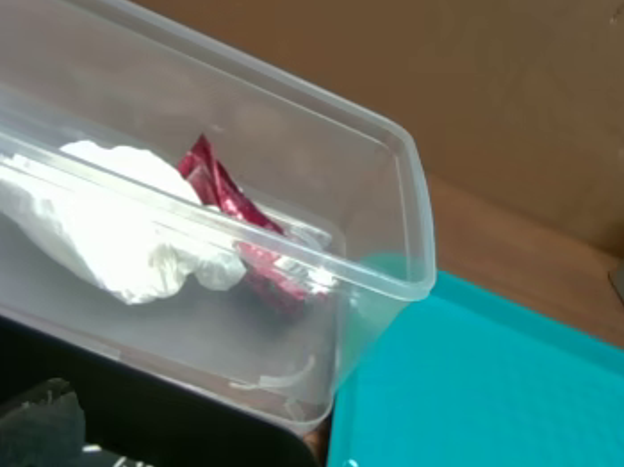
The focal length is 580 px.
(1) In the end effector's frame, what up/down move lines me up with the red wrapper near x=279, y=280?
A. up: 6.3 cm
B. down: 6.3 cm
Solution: B.
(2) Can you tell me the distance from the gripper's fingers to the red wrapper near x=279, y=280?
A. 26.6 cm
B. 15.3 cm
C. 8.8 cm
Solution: B.
